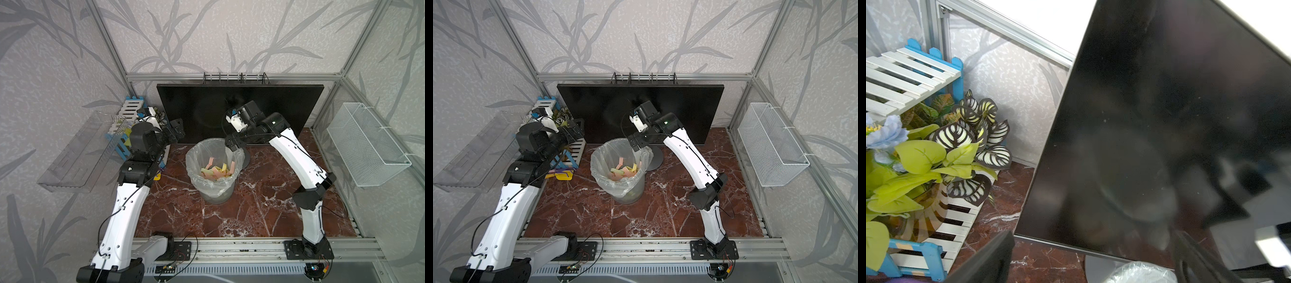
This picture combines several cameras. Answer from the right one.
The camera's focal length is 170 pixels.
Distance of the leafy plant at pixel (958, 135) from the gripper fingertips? approx. 26.0 centimetres
